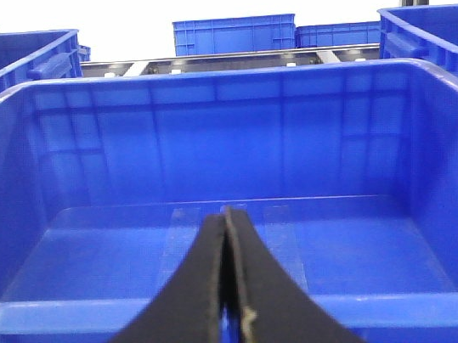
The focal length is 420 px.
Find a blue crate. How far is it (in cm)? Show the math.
Position in the image: (272, 32)
Endpoints: (174, 38), (294, 31)
Apparent size = √((294 − 174)² + (38 − 31)²) = 120 px
Actual size ≈ 38.6 cm
Depth = focal length × actual size / apparent size = 420 × 38.6 / 120 = 135.1 cm
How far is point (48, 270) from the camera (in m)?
0.402
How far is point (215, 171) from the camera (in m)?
0.464
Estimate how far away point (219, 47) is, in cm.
133.7
